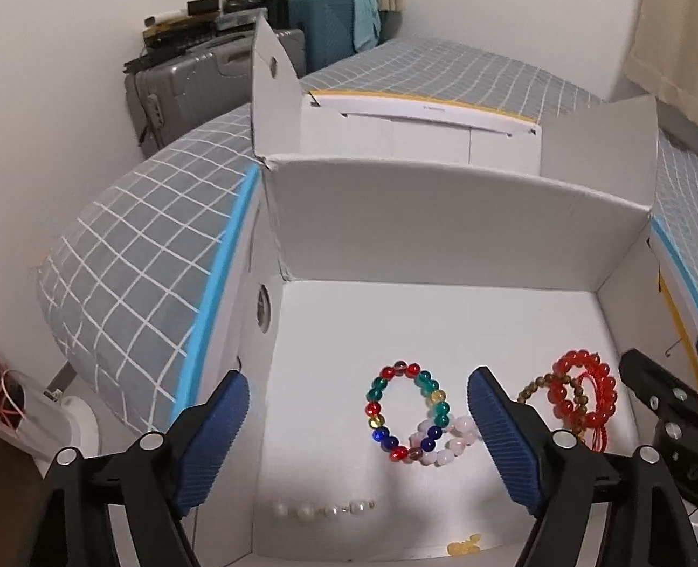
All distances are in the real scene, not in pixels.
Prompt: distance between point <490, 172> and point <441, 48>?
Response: 41.1 in

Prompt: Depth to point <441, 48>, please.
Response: 35.4 in

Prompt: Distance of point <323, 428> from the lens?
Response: 8.3 in

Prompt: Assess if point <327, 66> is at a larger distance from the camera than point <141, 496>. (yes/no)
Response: yes

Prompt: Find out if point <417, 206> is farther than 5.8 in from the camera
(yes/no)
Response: yes

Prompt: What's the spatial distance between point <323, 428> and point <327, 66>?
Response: 38.7 in

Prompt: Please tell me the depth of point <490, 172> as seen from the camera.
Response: 7.8 in

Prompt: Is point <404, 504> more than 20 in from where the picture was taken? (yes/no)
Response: no

